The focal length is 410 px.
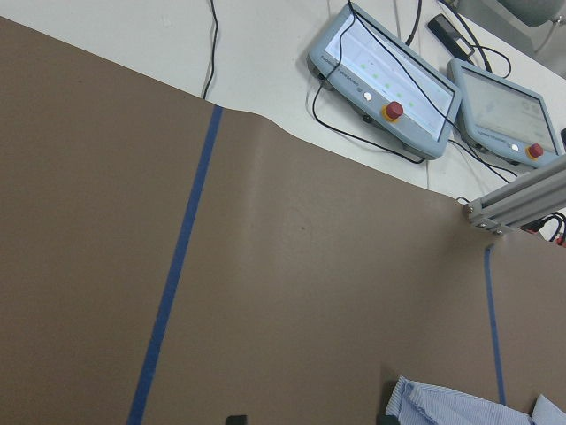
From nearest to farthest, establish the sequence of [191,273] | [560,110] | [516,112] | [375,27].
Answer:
1. [191,273]
2. [375,27]
3. [516,112]
4. [560,110]

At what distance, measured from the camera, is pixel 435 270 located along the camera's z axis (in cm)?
50.4

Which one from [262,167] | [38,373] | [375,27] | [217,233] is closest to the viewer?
[38,373]

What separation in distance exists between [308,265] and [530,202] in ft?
0.968

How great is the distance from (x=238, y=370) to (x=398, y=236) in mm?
254

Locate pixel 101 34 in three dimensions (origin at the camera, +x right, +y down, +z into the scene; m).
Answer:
(-0.245, -0.242, 0.551)

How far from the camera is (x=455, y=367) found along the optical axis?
1.495ft

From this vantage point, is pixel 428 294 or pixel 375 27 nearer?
pixel 428 294

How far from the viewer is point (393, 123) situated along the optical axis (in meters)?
0.700

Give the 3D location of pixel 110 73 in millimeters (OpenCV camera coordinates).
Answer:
(-173, -141, 412)

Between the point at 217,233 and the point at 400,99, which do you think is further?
the point at 400,99

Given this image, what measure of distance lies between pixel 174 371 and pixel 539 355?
0.460 meters

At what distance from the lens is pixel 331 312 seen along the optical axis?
16.36 inches

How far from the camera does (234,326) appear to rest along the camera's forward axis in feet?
1.201

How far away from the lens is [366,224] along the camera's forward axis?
1.587 ft

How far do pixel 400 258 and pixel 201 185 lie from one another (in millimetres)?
246

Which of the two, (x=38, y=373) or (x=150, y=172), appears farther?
(x=150, y=172)

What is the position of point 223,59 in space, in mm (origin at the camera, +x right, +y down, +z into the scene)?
(-92, -238, 631)

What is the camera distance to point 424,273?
49.4 centimetres

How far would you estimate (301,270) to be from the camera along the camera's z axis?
42.0cm

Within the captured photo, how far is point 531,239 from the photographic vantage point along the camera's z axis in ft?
2.032

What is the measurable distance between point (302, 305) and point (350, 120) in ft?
1.319

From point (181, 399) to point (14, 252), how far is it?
0.171 m
